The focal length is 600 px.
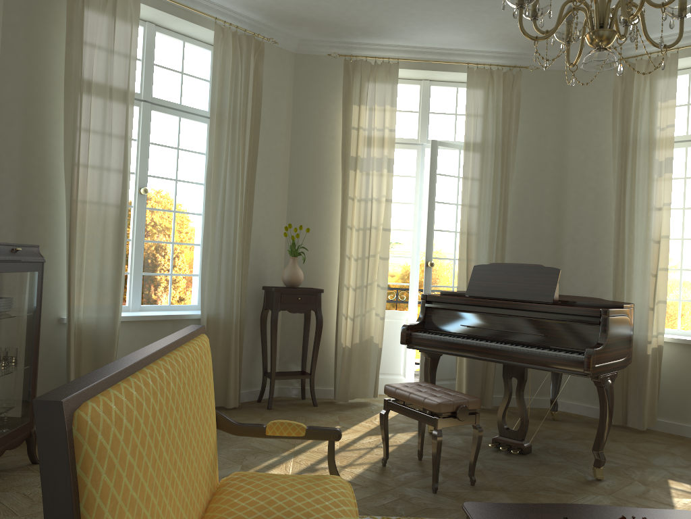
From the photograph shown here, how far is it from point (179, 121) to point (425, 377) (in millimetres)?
3184

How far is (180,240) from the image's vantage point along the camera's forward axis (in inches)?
219

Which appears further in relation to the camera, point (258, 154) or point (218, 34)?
point (258, 154)

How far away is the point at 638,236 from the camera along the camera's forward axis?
5.52 metres

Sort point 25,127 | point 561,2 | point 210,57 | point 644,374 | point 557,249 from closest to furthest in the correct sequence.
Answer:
1. point 25,127
2. point 561,2
3. point 644,374
4. point 210,57
5. point 557,249

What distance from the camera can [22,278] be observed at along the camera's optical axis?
350 centimetres

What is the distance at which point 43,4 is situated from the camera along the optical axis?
4330mm

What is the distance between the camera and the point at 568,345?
13.4 ft

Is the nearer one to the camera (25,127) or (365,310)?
(25,127)

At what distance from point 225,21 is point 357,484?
398 centimetres

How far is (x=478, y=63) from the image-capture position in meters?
5.99

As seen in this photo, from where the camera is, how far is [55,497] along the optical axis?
1049 mm

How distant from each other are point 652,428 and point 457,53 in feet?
13.3

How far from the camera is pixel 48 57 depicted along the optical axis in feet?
14.3

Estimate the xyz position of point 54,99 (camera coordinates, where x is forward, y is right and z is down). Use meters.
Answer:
(4.40, -2.14, -1.18)

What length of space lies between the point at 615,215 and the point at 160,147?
423 cm

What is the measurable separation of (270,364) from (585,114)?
157 inches

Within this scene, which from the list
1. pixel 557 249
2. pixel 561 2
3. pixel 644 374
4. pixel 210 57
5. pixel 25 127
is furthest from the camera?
pixel 557 249

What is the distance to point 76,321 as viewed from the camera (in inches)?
174

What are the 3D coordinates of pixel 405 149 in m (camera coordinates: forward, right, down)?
(6.46, 0.65, -1.18)

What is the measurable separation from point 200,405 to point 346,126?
438 centimetres

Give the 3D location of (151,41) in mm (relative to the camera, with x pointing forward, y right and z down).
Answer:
(5257, -1704, -1912)

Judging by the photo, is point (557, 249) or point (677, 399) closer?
point (677, 399)
